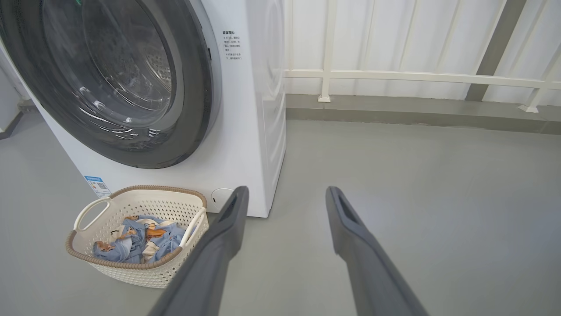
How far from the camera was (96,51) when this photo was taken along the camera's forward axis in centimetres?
48.9

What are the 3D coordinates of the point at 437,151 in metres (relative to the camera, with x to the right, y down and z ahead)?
(0.683, -0.025, 0.923)

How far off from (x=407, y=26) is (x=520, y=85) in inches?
25.46

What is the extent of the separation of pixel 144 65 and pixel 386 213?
742 millimetres

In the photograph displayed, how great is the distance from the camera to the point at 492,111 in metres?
1.09

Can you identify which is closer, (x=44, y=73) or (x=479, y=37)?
(x=44, y=73)

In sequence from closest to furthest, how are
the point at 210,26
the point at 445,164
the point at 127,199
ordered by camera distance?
the point at 210,26, the point at 127,199, the point at 445,164

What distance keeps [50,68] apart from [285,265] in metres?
0.69

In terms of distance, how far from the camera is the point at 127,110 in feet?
1.72

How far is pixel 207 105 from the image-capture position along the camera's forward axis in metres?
0.39

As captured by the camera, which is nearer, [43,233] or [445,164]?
[43,233]

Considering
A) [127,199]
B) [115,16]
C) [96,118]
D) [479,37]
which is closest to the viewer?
[115,16]

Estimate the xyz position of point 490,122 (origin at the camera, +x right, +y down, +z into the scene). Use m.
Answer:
(1.069, -0.173, 1.052)

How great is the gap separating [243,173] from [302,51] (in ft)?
2.94

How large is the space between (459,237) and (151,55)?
871mm

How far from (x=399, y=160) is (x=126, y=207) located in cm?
95.6

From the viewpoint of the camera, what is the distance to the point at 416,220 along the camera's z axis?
2.057 feet

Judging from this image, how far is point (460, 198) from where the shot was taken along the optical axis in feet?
2.25

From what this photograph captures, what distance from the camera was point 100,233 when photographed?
52.6 centimetres

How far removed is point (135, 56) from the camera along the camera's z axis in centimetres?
45.7

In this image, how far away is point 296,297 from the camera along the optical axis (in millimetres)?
466

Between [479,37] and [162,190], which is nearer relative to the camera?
[162,190]

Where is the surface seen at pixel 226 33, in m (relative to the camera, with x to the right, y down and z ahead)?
(-0.086, -0.206, 0.362)
